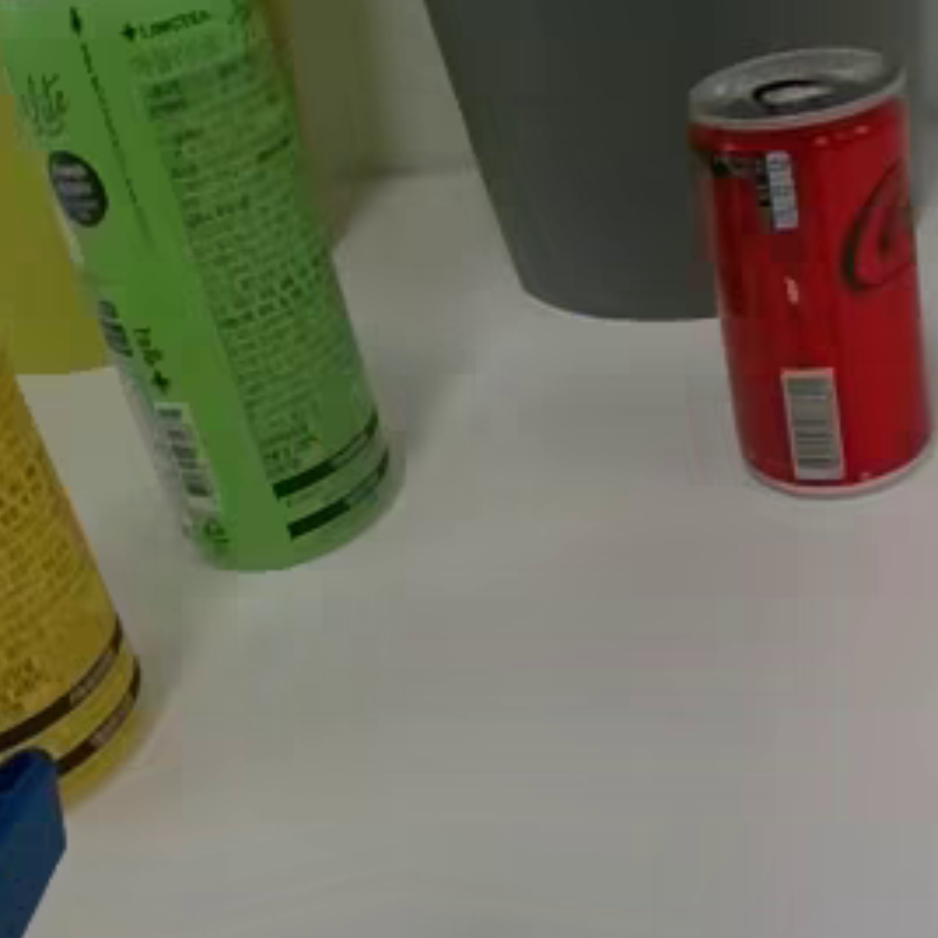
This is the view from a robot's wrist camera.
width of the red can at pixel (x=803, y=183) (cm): 4.7
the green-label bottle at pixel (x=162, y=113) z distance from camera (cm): 31.8
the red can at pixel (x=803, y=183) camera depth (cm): 31.5
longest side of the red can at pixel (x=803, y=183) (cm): 11.1
